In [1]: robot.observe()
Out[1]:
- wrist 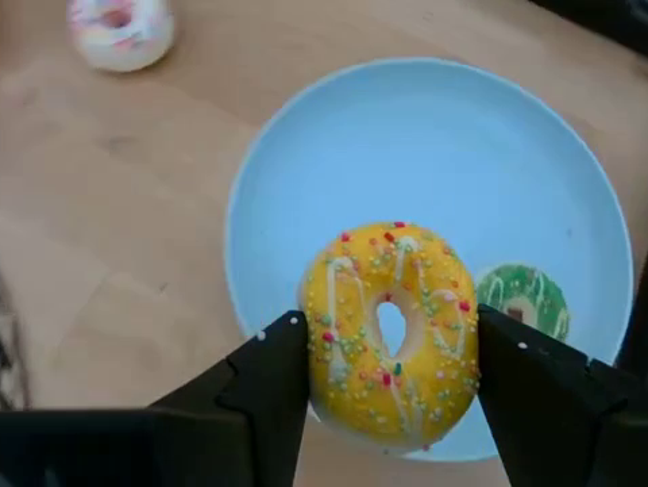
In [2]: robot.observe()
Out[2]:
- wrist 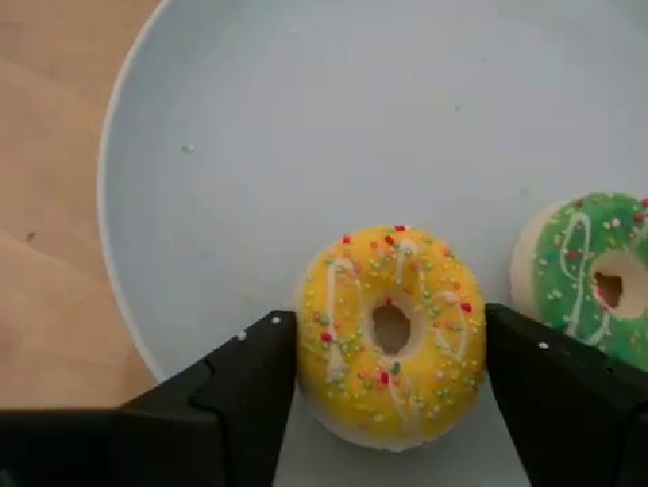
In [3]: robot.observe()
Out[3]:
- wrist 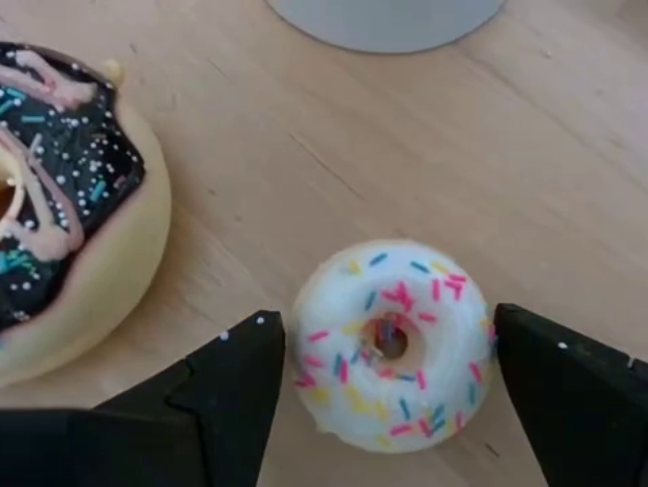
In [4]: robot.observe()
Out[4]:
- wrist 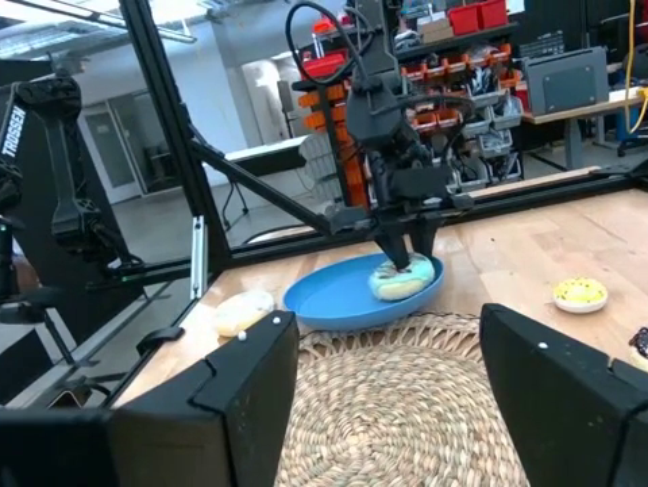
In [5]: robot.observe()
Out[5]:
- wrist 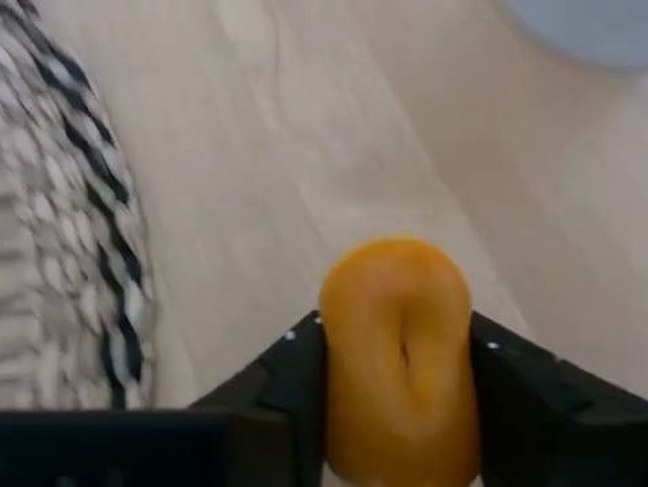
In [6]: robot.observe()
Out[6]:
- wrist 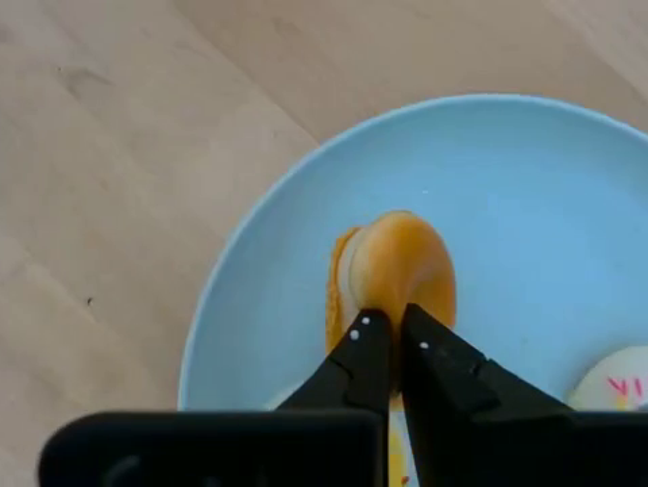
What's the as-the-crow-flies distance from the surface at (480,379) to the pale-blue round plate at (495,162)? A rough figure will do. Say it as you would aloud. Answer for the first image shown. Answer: fourteen centimetres
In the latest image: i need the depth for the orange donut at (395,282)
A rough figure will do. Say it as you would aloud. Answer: eleven centimetres
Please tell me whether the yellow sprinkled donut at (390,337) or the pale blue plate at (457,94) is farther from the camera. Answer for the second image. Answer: the pale blue plate
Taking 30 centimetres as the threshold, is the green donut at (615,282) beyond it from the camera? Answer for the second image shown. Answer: no
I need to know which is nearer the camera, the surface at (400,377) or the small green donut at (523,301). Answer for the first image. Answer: the surface at (400,377)
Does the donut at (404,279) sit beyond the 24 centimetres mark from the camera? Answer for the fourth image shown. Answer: yes
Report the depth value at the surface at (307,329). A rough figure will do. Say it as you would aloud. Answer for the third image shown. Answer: ten centimetres
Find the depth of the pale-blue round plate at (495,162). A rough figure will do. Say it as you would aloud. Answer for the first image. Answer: twenty-one centimetres
